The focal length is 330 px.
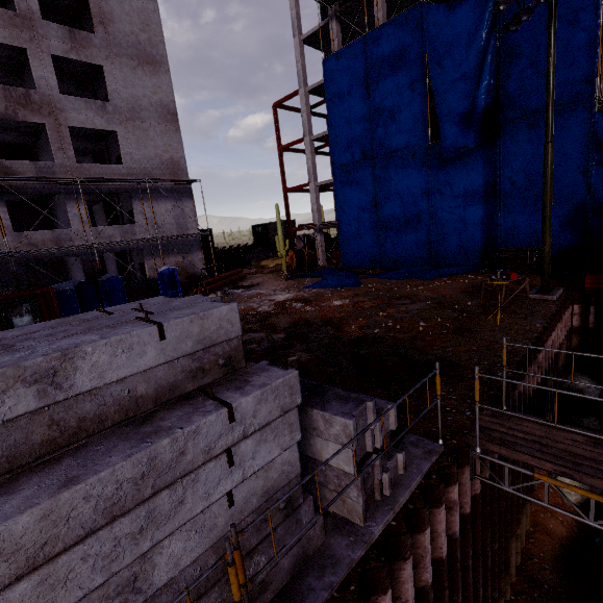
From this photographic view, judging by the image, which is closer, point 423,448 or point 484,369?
point 423,448

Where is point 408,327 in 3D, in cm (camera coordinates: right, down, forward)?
(372, 89, 1151)

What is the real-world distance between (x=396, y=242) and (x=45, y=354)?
78.4ft

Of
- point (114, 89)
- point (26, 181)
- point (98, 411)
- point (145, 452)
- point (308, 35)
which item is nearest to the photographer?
point (145, 452)

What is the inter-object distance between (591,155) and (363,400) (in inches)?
767

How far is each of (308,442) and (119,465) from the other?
8.46 feet

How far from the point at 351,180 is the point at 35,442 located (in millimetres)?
26054

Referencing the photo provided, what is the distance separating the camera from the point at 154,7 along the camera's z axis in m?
23.7

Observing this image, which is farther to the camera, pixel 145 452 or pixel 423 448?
pixel 423 448

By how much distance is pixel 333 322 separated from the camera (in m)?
13.4

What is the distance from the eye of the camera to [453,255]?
21.6 meters

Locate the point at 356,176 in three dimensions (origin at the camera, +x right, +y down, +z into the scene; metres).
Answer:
(4.23, -9.54, 25.26)

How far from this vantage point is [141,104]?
77.3 feet

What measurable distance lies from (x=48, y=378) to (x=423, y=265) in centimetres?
2261

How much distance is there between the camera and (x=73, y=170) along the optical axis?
2108cm

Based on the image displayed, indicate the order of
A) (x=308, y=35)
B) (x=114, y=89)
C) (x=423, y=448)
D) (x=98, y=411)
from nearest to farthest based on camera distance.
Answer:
(x=98, y=411)
(x=423, y=448)
(x=114, y=89)
(x=308, y=35)

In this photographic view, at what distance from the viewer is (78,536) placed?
2.23m

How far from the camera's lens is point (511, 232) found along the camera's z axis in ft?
62.3

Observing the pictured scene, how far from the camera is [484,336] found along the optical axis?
986 cm

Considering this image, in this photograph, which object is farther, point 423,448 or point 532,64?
point 532,64

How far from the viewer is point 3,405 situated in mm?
2369

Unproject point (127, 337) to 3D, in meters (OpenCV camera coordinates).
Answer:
(-1.51, 0.31, 2.91)

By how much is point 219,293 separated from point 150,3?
21.3m
